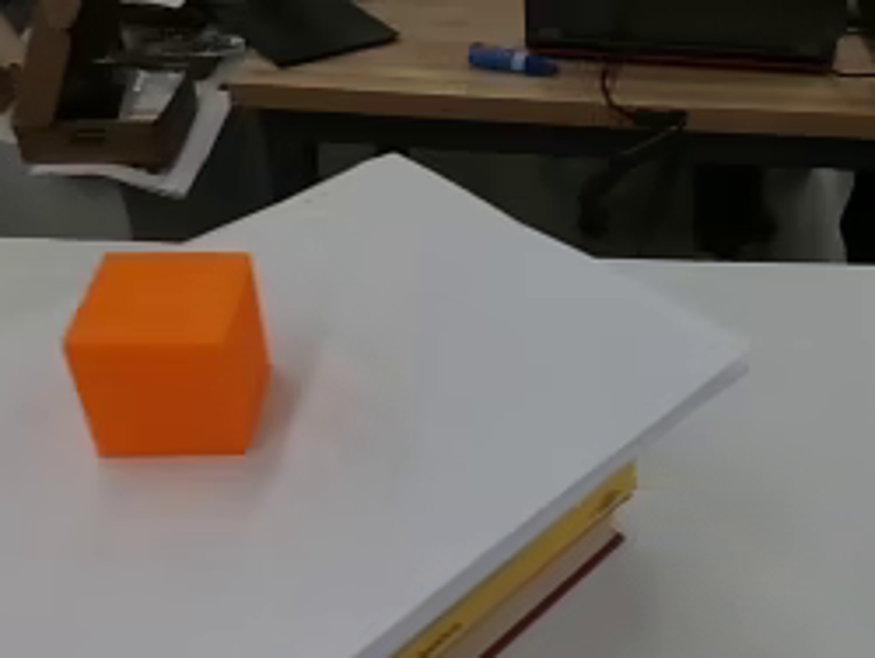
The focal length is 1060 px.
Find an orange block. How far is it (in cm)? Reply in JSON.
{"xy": [166, 337], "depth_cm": 32.0}
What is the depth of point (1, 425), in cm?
36.0
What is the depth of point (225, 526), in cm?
32.8
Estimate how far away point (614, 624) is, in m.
0.514
